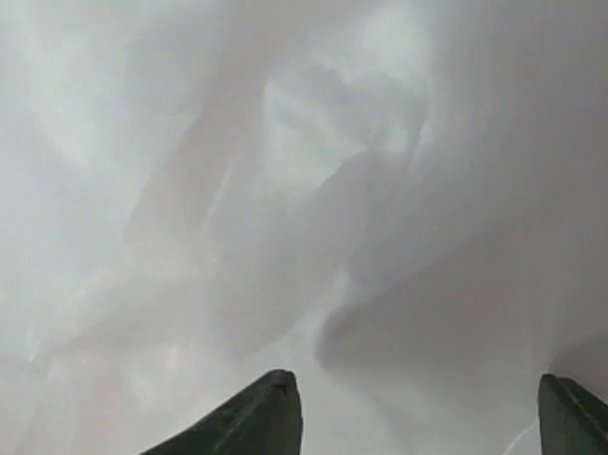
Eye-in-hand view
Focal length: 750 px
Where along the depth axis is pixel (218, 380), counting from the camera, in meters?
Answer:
0.180 meters
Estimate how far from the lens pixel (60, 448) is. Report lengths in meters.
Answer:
0.211 meters
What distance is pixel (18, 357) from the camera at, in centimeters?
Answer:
21.0 centimeters
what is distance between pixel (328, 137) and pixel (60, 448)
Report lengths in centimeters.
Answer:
12.0 centimeters
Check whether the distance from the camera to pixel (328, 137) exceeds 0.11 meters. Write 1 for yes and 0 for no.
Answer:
1
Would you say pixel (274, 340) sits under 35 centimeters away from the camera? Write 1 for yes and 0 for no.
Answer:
1
